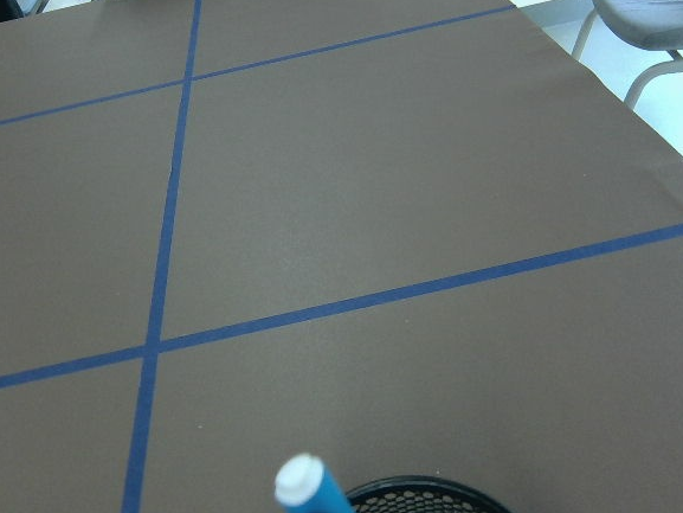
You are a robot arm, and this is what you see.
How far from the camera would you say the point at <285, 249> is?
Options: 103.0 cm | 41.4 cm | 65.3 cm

41.4 cm

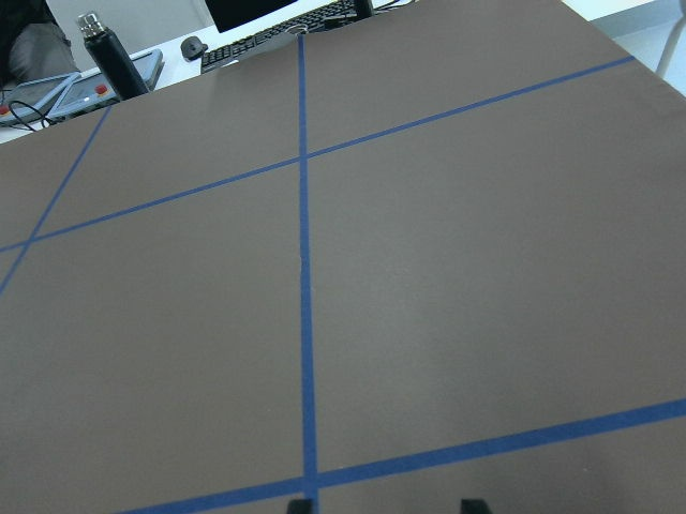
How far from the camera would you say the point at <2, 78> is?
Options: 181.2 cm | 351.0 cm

181.2 cm

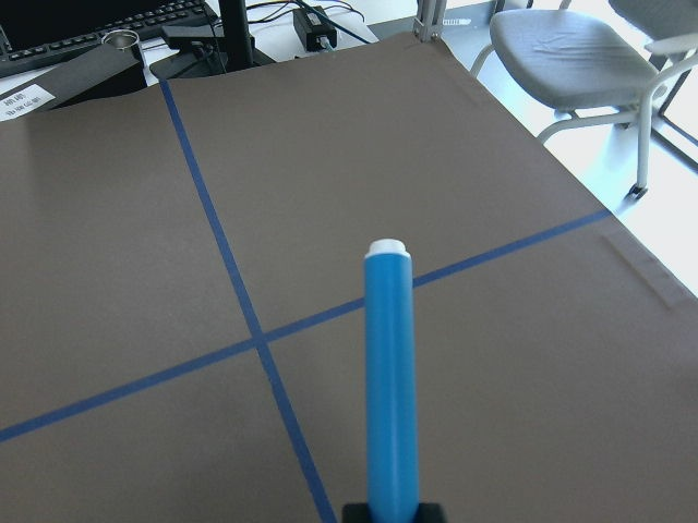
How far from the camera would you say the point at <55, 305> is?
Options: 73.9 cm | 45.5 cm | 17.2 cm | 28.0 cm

45.5 cm

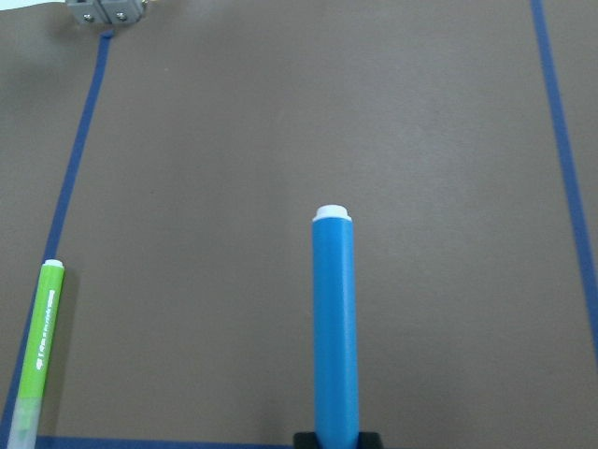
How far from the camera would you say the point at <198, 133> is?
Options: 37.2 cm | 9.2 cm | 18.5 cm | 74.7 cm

37.2 cm

